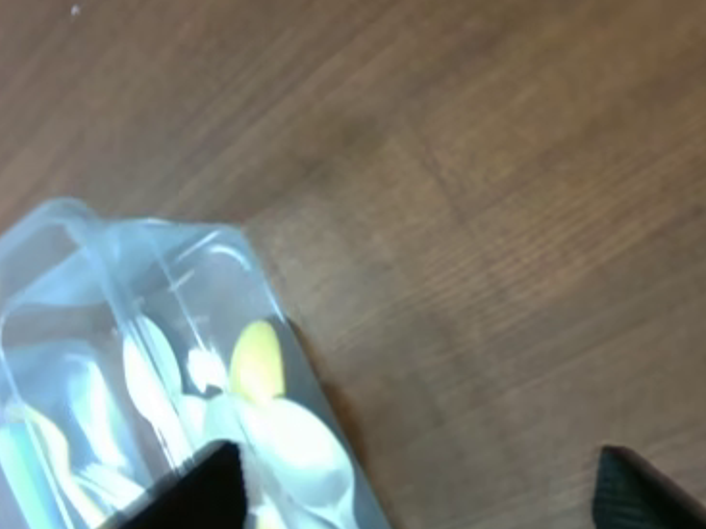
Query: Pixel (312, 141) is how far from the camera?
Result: 30.2 centimeters
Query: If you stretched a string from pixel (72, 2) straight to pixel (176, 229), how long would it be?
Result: 15.0 centimeters
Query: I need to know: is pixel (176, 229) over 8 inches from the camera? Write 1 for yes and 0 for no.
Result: 1
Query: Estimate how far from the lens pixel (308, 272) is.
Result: 31.1 centimeters
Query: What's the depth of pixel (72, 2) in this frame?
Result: 37.4 centimeters
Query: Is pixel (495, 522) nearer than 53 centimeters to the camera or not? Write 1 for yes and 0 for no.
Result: 1
